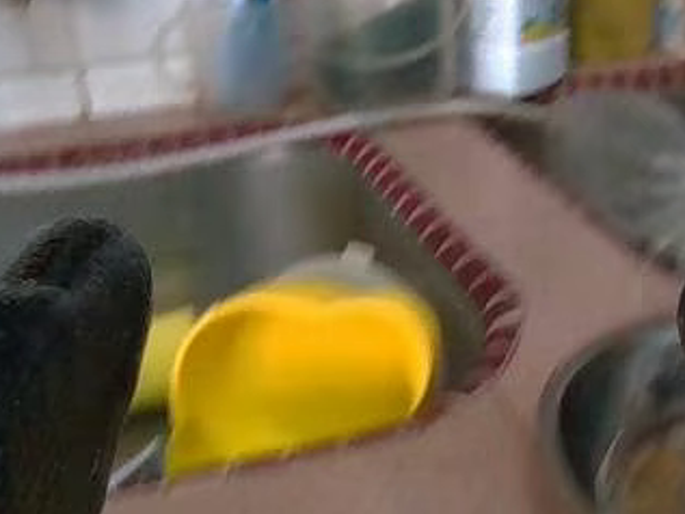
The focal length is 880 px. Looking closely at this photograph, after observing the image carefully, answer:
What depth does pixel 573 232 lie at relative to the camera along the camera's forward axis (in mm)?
405

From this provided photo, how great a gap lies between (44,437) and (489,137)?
47.6cm

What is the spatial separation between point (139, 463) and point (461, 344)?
226mm

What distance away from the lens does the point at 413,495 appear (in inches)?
10.20

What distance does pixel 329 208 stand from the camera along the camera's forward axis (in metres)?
0.546

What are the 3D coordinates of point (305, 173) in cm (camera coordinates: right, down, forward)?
(-2.3, -5.3, 55.1)

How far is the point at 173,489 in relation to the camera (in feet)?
0.881

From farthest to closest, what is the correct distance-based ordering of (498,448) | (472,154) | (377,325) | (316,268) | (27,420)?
(472,154) > (316,268) > (377,325) > (498,448) > (27,420)

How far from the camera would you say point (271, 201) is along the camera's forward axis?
56.2cm

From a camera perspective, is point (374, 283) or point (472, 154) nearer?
point (374, 283)

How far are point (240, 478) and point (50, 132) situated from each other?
1.255 ft

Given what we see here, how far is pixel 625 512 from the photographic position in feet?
0.791

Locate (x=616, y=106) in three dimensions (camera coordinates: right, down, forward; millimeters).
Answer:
(190, -104, 593)

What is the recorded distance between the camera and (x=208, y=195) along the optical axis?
557 mm

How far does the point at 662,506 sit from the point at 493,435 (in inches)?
2.17

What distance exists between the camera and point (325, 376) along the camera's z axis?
1.184 ft

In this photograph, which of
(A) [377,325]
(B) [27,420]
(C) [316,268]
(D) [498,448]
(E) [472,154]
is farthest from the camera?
(E) [472,154]

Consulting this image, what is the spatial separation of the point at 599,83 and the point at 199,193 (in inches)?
11.70

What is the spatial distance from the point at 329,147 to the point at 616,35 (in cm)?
26.3

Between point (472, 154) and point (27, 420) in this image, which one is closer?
point (27, 420)

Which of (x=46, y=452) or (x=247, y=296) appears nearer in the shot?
(x=46, y=452)

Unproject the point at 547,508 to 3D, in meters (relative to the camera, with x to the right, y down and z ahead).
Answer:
(0.058, 0.071, 0.250)

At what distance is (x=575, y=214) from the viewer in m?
0.422
